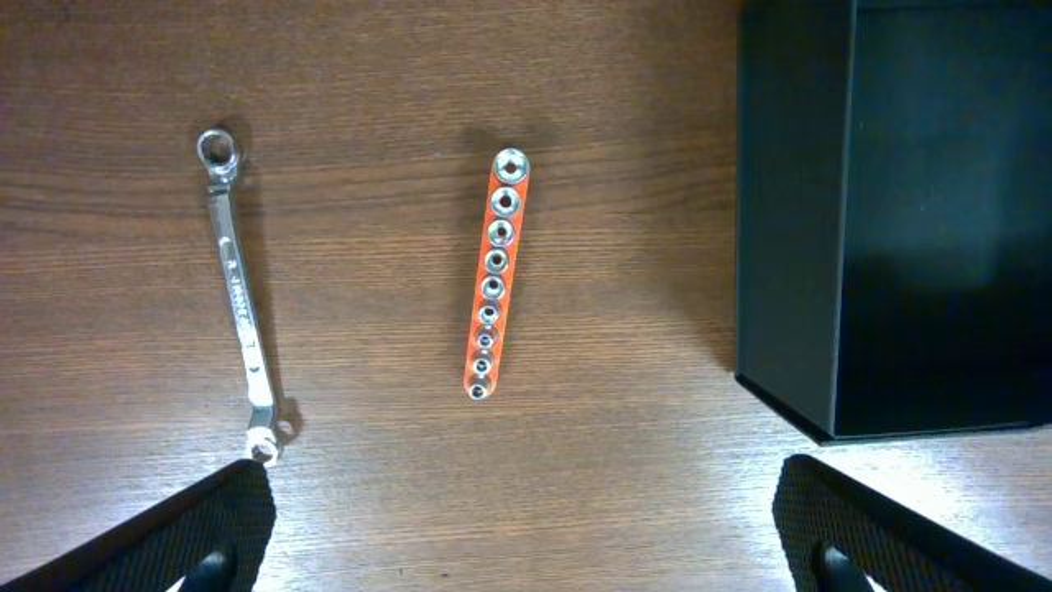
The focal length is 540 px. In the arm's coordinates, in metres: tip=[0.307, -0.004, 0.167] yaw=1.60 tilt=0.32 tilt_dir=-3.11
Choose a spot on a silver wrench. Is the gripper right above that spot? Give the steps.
Silver wrench: at (217, 148)
Spot straight below the gripper: (526, 316)
Offset right in the picture ≈ -0.150 m
Offset up in the picture ≈ 0.080 m
Picture right, in the arm's axes = (cos(yaw), sin(yaw)) = (cos(1.60), sin(1.60)) = (-0.029, 1.000)
Picture up, in the arm's axes = (-sin(yaw), cos(yaw)) = (-1.000, -0.029)
Move = offset right * picture right + offset up * picture up = -0.150 * (-0.029, 1.000) + 0.080 * (-1.000, -0.029) = (-0.076, -0.152) m
Goal = tip + move = (0.307, -0.004) + (-0.076, -0.152) = (0.231, -0.156) m
Length of the move = sqrt((-0.076)^2 + (-0.152)^2) = 0.170 m
Lined up (within 0.02 m)? 0.170 >= 0.02, so no
